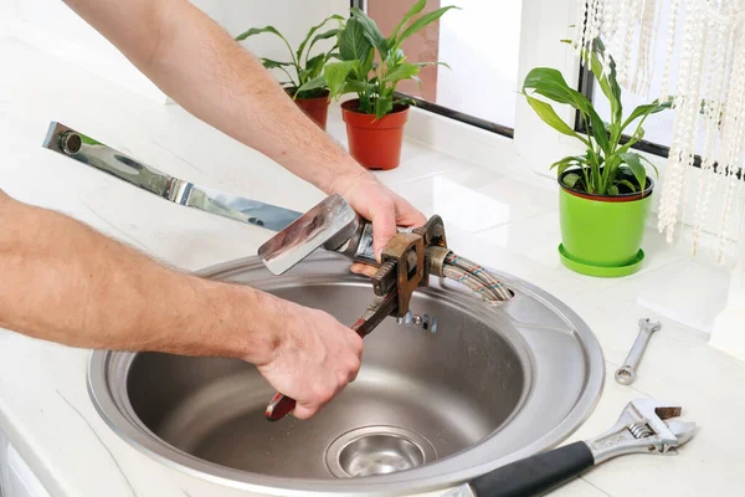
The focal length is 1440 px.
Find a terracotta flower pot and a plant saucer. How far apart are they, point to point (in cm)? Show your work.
Terracotta flower pot: pixel (375, 136), depth ≈ 209.8 cm
Plant saucer: pixel (601, 269), depth ≈ 174.5 cm
Difference across the image ≈ 33.2 cm
Depth difference = 209.8 − 174.5 = 35.3 cm
Straight-line distance = √(difference across the image² + depth difference²) = √(33.2² + 35.3²) = 48.5 cm
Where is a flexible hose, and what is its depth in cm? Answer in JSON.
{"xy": [479, 275], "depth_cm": 168.6}
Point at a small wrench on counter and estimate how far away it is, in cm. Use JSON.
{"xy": [636, 352], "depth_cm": 157.0}
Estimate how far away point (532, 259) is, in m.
1.81
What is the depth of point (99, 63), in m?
2.65
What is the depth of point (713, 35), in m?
1.41
